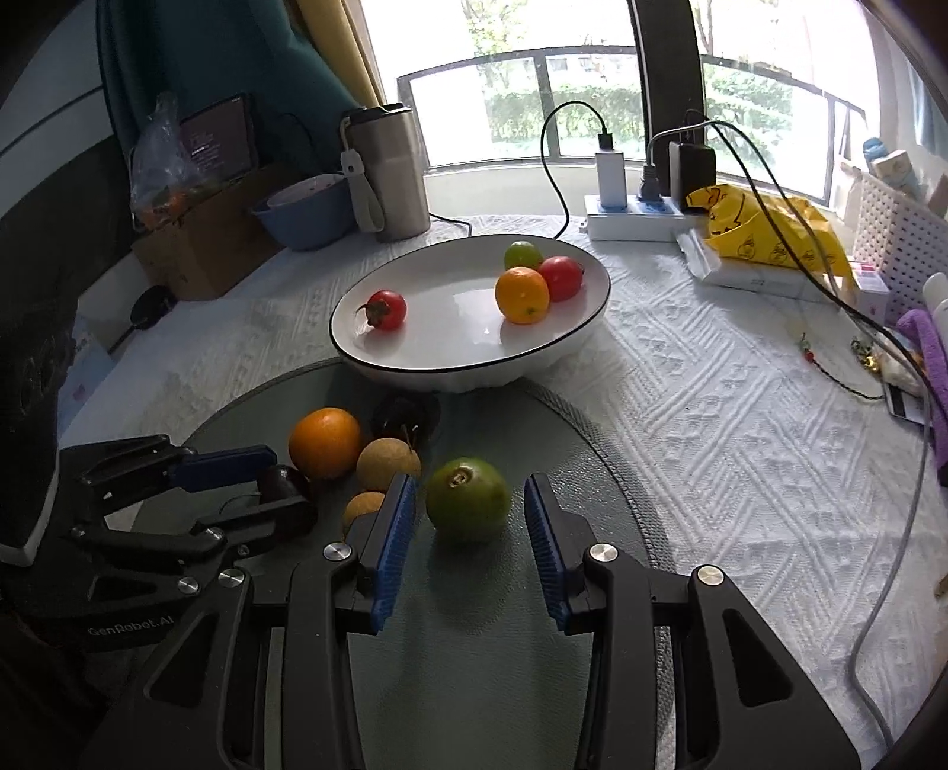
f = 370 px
(1) Given the green fruit at (466, 496) and the red tomato at (561, 273), return the one farther from the camera.
Solution: That's the red tomato.
(2) Does the green fruit at (466, 496) measure less than 1cm from side to side? Yes or no?
Solution: No
(3) The white plate at (455, 343) or the blue bowl: which one is farther away from the camera?
Solution: Probably the blue bowl.
(4) I want to know how far the green fruit at (466, 496) is from the blue bowl at (311, 220). [cm]
Solution: About 42.4cm, straight-line.
